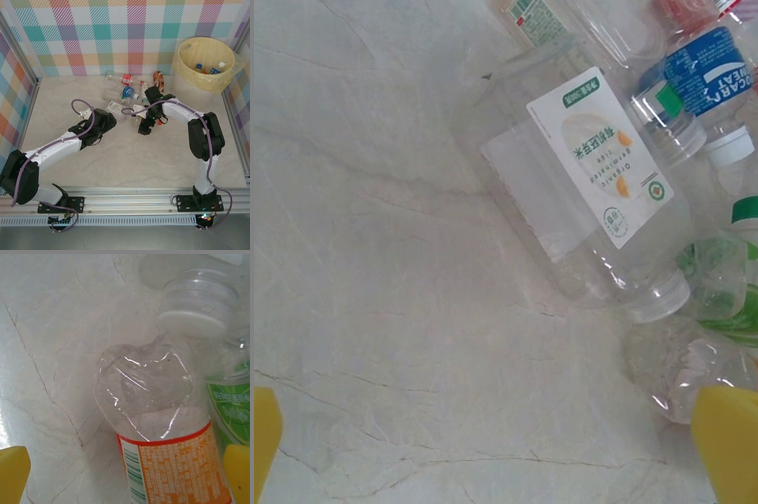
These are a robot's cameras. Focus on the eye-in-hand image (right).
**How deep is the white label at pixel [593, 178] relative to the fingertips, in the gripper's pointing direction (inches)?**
5.5in.

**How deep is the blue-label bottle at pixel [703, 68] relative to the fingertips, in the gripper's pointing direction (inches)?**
8.9in.

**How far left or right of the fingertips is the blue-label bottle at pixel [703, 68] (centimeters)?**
Right by 14.6cm.

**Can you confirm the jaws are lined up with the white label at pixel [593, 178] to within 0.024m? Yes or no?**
No.

